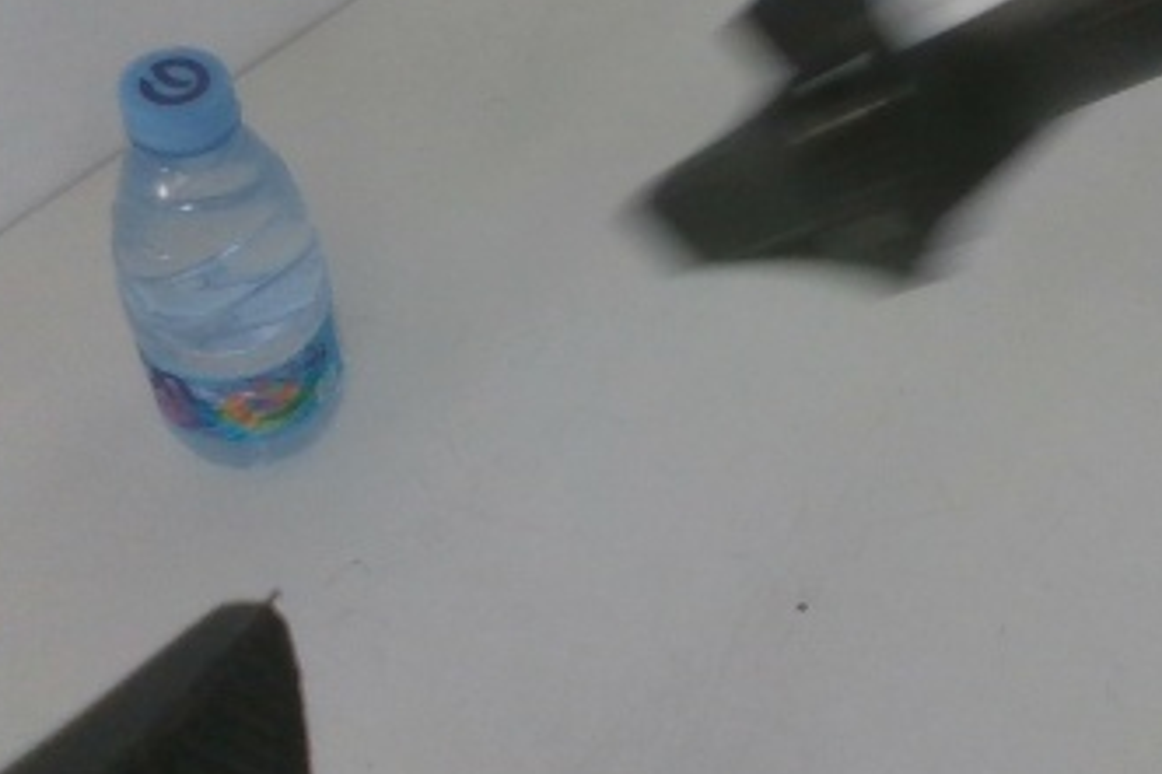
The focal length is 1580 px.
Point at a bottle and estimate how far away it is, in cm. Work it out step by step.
Position in the image: (229, 267)
Edge pixels: (117, 277), (306, 214)
Apparent size = √((306 − 117)² + (277 − 214)²) = 199 px
Actual size ≈ 5.9 cm
Depth = focal length × actual size / apparent size = 1580 × 5.9 / 199 = 46.8 cm
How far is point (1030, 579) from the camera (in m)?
0.559
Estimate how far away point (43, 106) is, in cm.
61.6
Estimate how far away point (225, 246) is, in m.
0.485
